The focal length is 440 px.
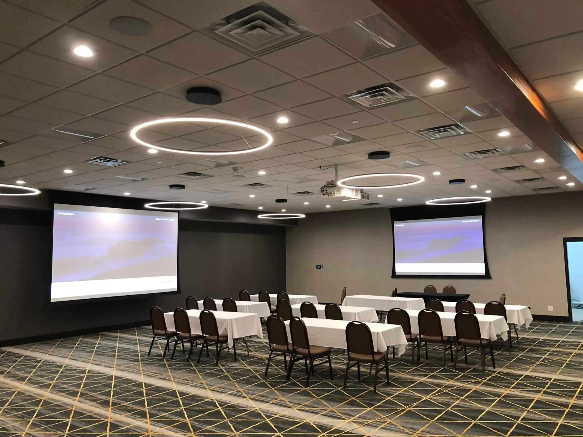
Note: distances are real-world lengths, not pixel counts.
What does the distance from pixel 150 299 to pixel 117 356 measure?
4.89 metres

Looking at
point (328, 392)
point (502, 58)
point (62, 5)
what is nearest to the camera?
point (62, 5)

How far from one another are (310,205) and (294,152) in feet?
26.8

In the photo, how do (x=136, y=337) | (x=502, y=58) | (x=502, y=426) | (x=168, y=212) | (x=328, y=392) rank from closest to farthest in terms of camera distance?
(x=502, y=58) → (x=502, y=426) → (x=328, y=392) → (x=136, y=337) → (x=168, y=212)

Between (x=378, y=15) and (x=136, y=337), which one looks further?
(x=136, y=337)

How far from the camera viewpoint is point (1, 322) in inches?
419

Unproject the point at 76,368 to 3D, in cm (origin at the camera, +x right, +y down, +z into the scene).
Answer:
(-395, 276, 801)

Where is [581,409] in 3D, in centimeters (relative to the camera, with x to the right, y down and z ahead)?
(357, 235, 536)

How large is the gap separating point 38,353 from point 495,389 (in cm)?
917

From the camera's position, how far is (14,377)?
7.46 metres

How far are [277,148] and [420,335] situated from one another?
4322 millimetres

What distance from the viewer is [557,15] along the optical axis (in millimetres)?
3320

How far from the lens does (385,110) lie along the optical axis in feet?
17.4

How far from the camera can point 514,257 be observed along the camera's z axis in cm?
1373

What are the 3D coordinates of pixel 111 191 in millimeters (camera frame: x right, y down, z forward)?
(-4751, -715, 11500)

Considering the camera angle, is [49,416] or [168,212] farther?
[168,212]

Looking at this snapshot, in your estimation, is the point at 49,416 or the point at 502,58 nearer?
the point at 502,58

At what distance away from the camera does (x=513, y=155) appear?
7883 millimetres

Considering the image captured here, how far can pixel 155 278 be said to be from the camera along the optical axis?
43.4 feet

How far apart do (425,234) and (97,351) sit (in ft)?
36.1

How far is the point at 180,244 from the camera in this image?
49.3 ft

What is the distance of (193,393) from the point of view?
627cm

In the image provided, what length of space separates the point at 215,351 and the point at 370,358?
166 inches
